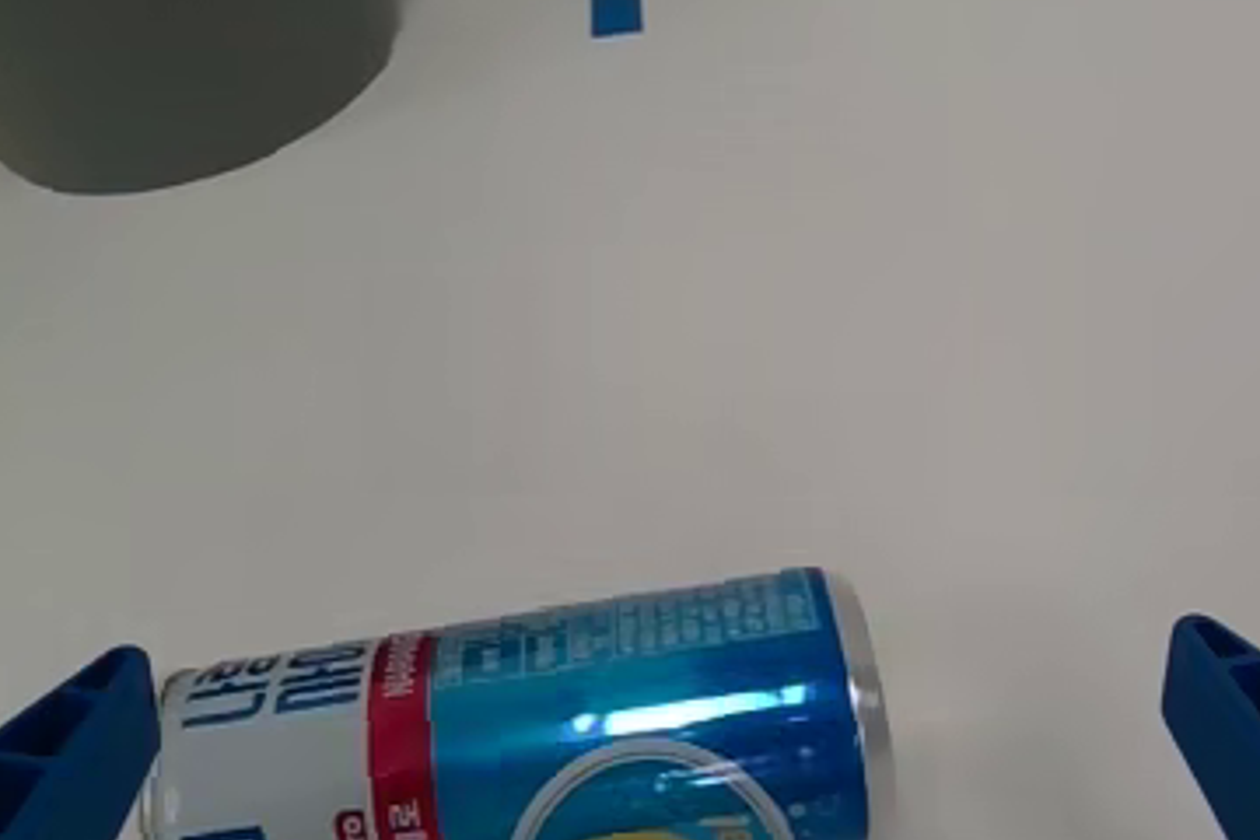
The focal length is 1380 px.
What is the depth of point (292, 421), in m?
0.372
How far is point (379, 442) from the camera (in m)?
0.362
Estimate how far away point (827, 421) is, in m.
0.349
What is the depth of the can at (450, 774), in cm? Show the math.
Actual span ≈ 13.4 cm
Opposite edges: (142, 824), (885, 705)
Span in the image = sqrt((885 - 142)^2 + (824 - 705)^2) = 752 px
Depth = focal length * actual span / span in the image = 1380 * 13.4 / 752 = 24.6 cm
